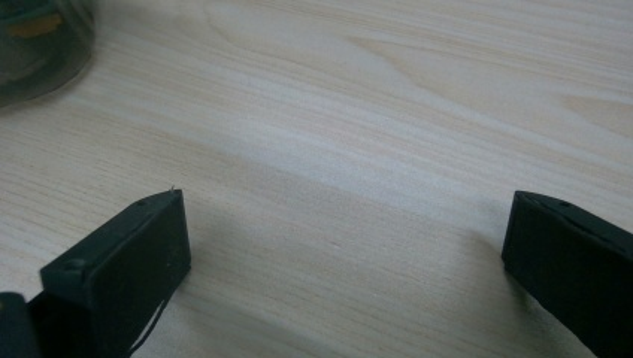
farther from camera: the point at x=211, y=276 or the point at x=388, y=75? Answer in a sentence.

Of the point at x=211, y=276 and the point at x=388, y=75, the camera is farther from the point at x=388, y=75.

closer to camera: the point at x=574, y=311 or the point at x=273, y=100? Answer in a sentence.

From the camera's viewpoint, the closer of the point at x=574, y=311 and the point at x=273, y=100 is the point at x=574, y=311.

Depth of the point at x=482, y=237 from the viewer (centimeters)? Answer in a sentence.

From where the picture was taken, the point at x=482, y=237 is about 10.2cm away.

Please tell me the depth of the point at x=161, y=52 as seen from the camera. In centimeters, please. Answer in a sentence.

The z-distance from the camera to the point at x=161, y=52 is 13.9cm.

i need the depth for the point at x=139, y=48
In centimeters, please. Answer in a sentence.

In camera coordinates, the point at x=139, y=48 has a depth of 14.0cm.

